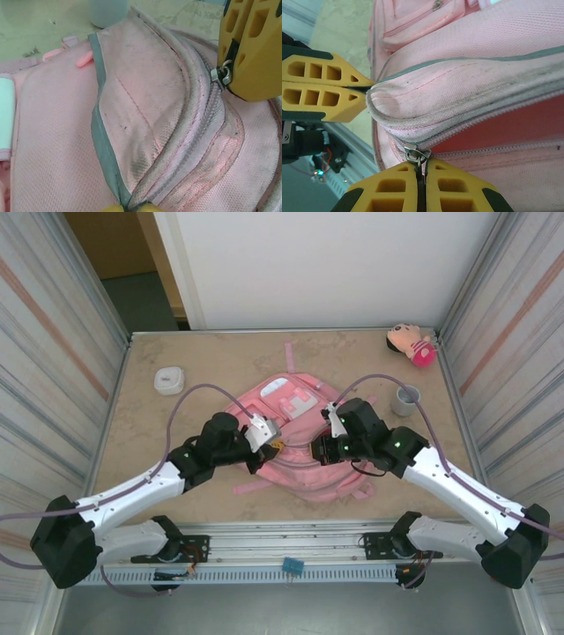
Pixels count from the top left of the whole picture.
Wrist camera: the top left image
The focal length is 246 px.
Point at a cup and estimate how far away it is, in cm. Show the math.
Pixel: (107, 0)
Opposite edges: (88, 3), (128, 3)
Size in pixels = 128 - 88 = 40 px
Physical size ≈ 7.4 cm
Distance from the camera = focal length * physical size / size in pixels = 246 * 7.4 / 40 = 45.5 cm
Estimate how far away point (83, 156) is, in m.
0.165
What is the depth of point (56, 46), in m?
0.443
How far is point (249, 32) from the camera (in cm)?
10.0
